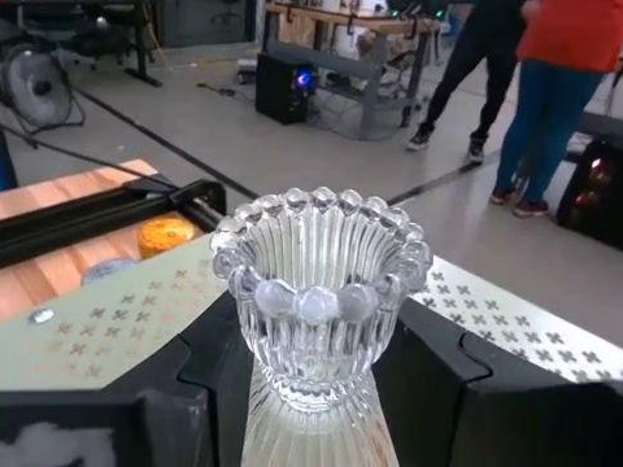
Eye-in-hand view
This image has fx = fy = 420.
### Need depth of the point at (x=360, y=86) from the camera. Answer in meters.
3.361 m.

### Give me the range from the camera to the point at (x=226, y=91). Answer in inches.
152.7 in.

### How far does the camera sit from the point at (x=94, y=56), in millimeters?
3624 mm.

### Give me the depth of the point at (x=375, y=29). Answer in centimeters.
281.6 cm.

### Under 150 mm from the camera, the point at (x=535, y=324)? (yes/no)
No.

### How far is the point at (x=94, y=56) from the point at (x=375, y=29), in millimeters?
2527 mm.

